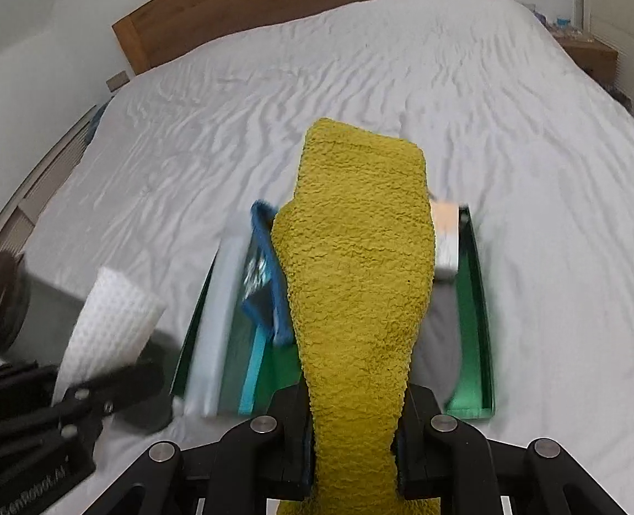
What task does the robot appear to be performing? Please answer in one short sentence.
The robot appears to be handling a yellow cloth above a green container on a bed.

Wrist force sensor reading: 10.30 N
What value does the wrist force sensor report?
10.30 N

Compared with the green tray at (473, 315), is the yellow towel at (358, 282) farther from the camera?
No.

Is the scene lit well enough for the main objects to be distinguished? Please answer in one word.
Yes

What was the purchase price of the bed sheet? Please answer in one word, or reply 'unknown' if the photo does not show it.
Unknown

